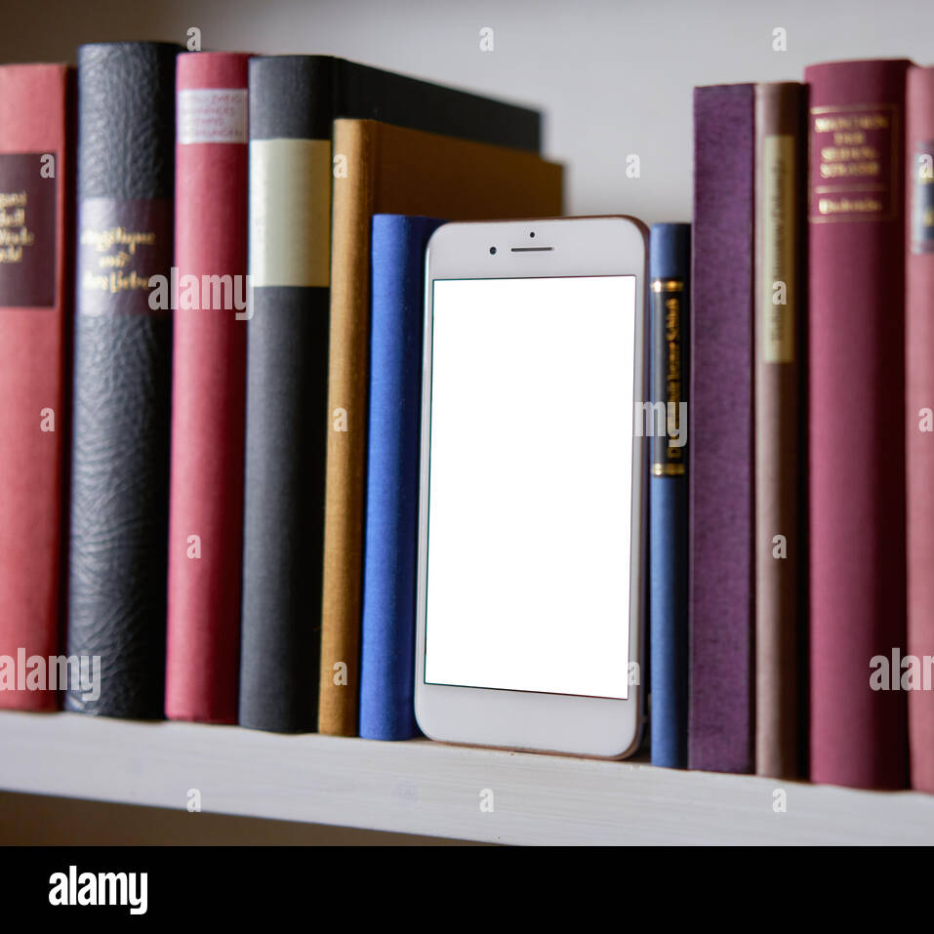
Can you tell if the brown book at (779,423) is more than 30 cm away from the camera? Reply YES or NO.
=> YES
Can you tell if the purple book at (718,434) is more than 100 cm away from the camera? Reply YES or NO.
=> NO
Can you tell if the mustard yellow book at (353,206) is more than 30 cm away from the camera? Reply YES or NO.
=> YES
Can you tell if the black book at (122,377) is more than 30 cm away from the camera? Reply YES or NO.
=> YES
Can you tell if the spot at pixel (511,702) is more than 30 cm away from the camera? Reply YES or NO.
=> YES
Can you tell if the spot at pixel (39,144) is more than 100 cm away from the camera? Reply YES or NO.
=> NO
